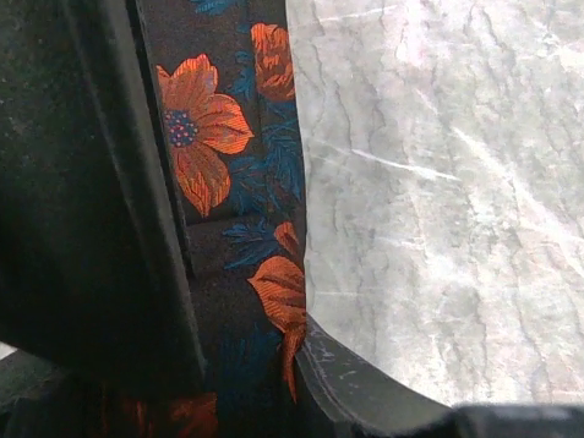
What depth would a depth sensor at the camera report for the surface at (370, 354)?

0.154 m

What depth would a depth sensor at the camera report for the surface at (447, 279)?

0.159 m

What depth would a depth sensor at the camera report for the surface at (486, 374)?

0.156 m

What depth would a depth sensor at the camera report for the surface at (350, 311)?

0.156 m

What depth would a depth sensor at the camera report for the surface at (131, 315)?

0.071 m

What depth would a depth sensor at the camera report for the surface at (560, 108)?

0.169 m

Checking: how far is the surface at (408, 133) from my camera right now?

0.164 m

